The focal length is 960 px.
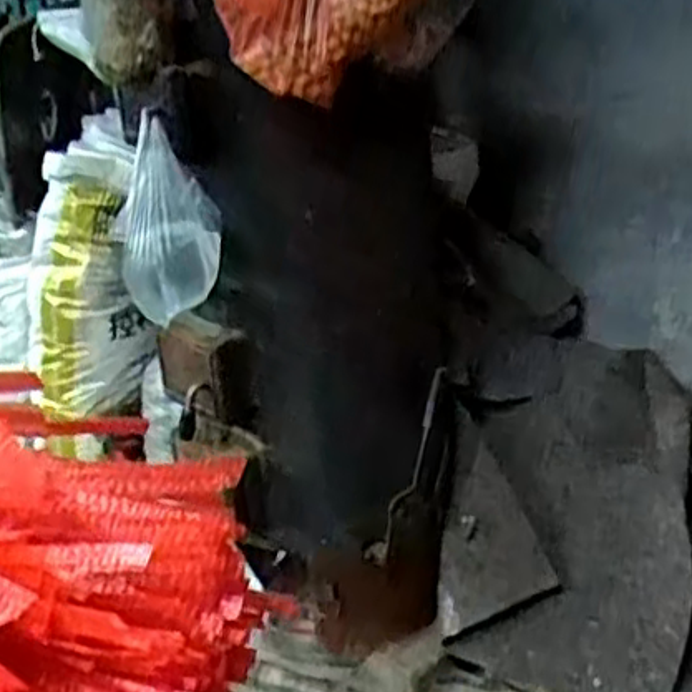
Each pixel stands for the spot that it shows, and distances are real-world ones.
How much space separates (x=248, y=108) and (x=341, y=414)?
472 millimetres

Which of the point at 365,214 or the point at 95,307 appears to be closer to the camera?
the point at 365,214

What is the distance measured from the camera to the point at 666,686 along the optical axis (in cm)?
141.5

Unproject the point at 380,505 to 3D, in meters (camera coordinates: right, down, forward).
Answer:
(0.052, 0.239, 1.441)

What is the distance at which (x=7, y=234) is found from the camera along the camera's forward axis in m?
1.650

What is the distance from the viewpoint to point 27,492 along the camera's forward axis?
0.309m

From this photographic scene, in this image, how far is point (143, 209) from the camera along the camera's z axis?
1191 mm

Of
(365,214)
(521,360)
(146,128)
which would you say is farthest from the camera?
(521,360)

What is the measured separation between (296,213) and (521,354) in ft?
1.470

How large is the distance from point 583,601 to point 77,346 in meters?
0.935

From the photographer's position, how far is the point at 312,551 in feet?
4.705

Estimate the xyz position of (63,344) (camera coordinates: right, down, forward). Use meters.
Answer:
(-0.495, -0.003, 1.663)

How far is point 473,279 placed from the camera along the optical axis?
1473 mm

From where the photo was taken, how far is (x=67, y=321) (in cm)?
164.0

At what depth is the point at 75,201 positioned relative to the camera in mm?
1557

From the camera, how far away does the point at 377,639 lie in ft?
4.720

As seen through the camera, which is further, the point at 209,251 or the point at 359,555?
the point at 359,555

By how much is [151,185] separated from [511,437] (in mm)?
684

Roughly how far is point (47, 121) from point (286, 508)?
82.7 cm

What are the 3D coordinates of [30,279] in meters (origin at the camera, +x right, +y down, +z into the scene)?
(-0.550, -0.116, 1.651)

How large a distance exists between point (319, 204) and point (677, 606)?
789 millimetres

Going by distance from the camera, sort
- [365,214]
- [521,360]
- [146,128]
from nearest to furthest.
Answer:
[146,128] < [365,214] < [521,360]

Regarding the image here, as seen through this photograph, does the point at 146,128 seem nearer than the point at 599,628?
Yes
